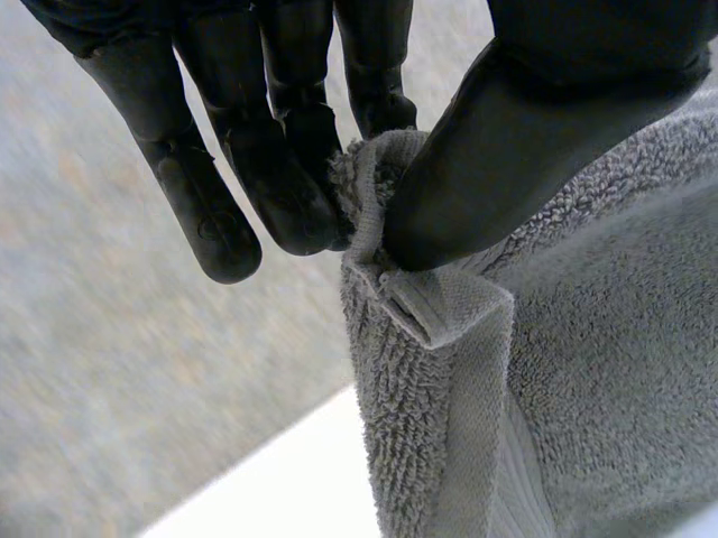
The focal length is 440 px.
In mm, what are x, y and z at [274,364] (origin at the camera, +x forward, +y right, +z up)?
(631, -123, -132)

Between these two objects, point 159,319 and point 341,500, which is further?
point 159,319

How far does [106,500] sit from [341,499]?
323 mm

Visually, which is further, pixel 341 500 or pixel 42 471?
pixel 42 471

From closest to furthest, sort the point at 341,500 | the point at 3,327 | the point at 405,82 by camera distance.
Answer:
1. the point at 341,500
2. the point at 3,327
3. the point at 405,82

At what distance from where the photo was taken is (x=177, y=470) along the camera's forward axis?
0.578m

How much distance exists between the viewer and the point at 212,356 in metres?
0.599

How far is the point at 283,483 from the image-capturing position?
513 mm

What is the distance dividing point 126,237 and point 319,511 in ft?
1.329

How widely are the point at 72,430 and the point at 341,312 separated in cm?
37.7

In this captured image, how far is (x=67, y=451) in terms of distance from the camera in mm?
532

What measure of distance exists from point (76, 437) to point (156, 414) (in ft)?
0.300

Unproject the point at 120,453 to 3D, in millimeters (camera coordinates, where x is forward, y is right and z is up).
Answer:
(553, -303, -229)

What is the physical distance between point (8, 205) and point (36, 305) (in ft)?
0.400

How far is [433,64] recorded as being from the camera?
0.747m

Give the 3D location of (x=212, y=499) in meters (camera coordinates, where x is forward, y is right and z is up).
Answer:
(0.553, -0.187, -0.287)

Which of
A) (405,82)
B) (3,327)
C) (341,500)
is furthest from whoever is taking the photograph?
(405,82)

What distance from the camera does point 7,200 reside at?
20.28 inches

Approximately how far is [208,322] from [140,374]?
0.345 ft

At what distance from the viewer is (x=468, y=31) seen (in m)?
0.779

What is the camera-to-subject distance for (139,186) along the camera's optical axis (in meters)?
0.569

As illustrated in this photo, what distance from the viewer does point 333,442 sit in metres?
0.543

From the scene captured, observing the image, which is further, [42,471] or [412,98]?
[412,98]
